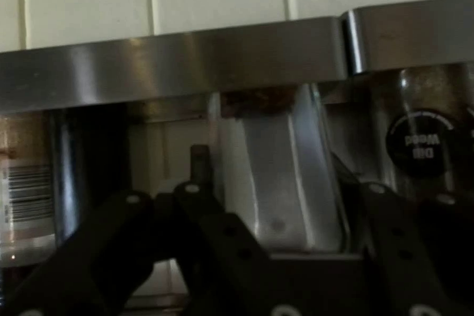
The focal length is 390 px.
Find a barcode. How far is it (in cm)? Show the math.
Position in the image: (29, 190)
Edge pixels: (29, 165), (29, 220)
Span in the image = 220 - 165 = 55 px
Actual span ~ 2.8 cm
Depth = focal length * actual span / span in the image = 390 * 2.8 / 55 = 19.9 cm
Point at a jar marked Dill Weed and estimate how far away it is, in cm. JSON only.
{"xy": [17, 243], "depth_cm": 19.4}
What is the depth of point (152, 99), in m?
0.156
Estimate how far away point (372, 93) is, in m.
0.209
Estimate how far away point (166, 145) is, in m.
0.240
